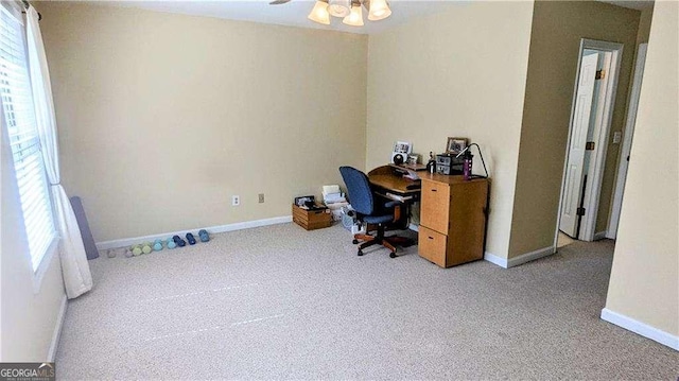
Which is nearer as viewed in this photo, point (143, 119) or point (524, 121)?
point (524, 121)

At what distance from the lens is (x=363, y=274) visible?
10.4ft

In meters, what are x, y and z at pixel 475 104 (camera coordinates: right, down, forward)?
(1.25, -0.79, 3.39)

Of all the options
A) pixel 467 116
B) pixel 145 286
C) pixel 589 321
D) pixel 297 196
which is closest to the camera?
pixel 589 321

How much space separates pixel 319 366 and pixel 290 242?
2009 mm

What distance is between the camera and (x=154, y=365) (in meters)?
2.02

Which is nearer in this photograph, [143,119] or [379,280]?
[379,280]

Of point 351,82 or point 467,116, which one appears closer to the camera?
point 467,116

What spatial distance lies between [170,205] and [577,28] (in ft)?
13.8

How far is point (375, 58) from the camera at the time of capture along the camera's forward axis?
464 cm

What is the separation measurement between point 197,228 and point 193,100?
1394 millimetres

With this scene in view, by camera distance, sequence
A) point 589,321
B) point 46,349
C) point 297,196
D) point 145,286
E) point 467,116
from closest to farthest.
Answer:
point 46,349, point 589,321, point 145,286, point 467,116, point 297,196

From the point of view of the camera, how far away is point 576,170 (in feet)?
13.0

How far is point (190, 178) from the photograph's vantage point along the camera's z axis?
397cm

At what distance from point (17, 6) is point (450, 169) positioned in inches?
134

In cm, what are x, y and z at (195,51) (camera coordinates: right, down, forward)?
(-146, -141, 375)

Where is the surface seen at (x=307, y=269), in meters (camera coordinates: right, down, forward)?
(-0.29, 0.70, 3.28)

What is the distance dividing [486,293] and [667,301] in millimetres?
1044

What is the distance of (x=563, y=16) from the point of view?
303 centimetres

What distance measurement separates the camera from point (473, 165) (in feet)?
11.5

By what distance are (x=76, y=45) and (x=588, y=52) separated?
484 centimetres

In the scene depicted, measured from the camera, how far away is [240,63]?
3.98m

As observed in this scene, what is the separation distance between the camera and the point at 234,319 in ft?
8.10
